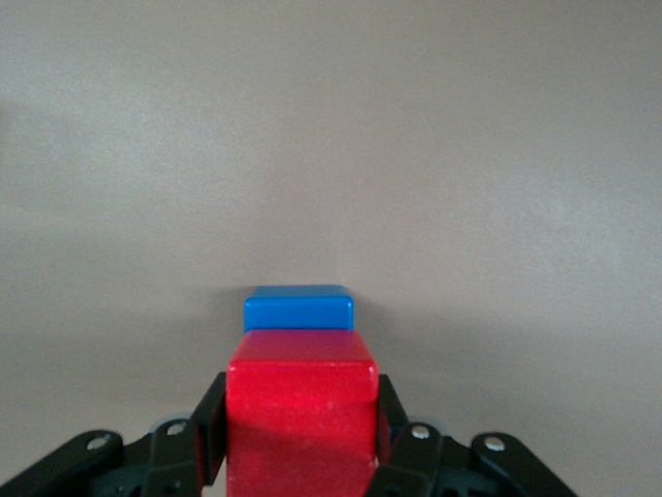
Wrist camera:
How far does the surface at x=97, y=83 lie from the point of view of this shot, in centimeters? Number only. 21.4
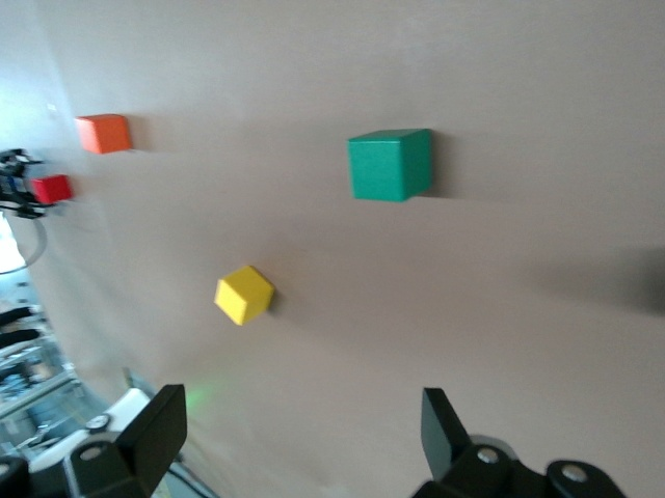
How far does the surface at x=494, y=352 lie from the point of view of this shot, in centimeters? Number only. 36.2
